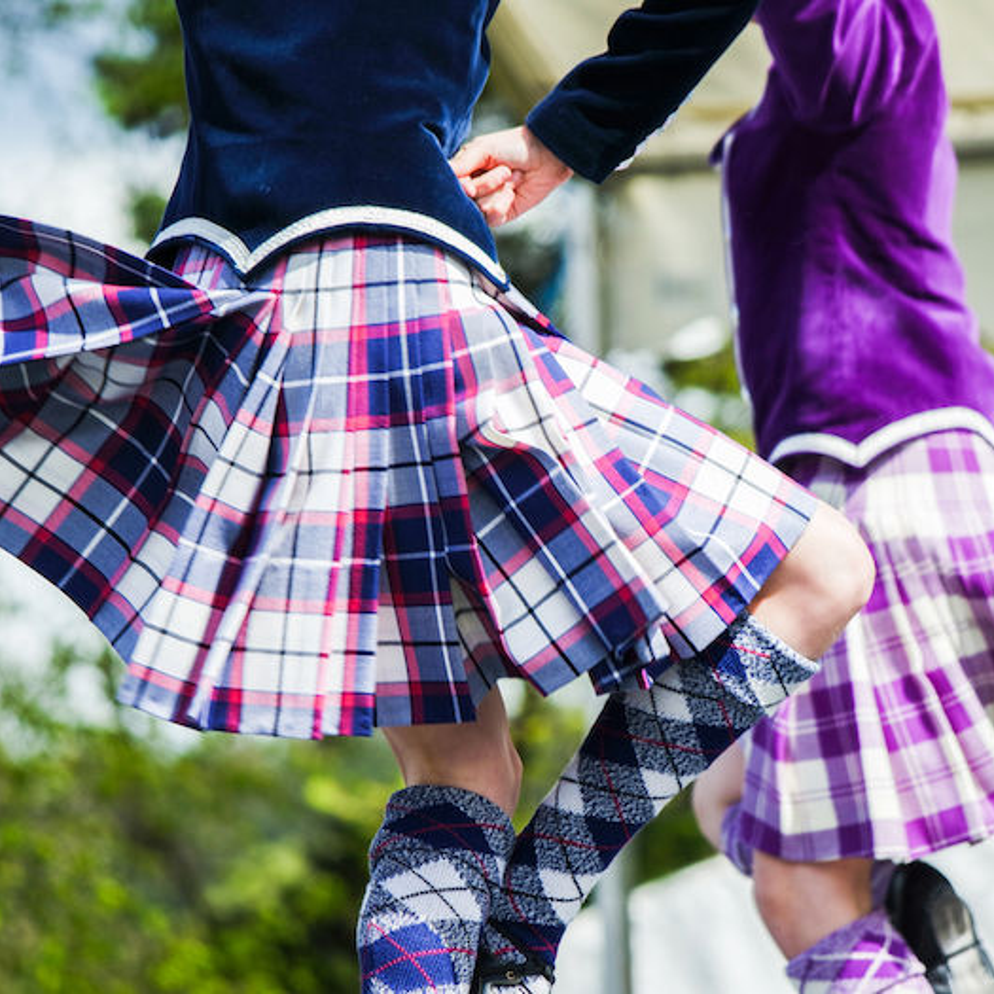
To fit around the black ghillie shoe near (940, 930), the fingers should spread 0.07 m.
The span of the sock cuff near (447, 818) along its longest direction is 0.10 m.
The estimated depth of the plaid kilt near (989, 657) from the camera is 2.10 m.
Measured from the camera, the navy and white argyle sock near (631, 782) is 1.73 m away.
